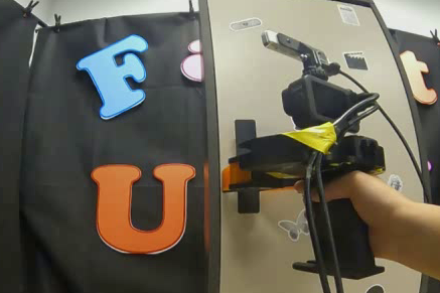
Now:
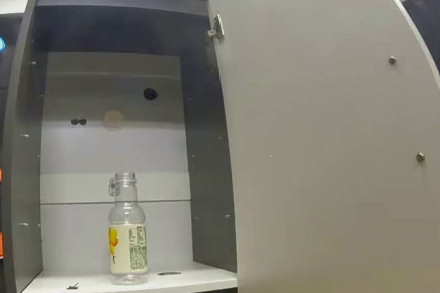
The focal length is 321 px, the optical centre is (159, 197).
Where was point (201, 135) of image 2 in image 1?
hidden
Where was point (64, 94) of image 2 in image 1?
hidden
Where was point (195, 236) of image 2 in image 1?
hidden
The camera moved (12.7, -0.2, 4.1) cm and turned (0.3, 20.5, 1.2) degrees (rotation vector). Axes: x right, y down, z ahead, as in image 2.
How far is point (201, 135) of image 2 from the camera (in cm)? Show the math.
In image 1: hidden, so can't triangulate
Depth ~ 64.5 cm
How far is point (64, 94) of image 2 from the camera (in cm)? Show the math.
In image 1: hidden, so can't triangulate
Depth ~ 70.3 cm
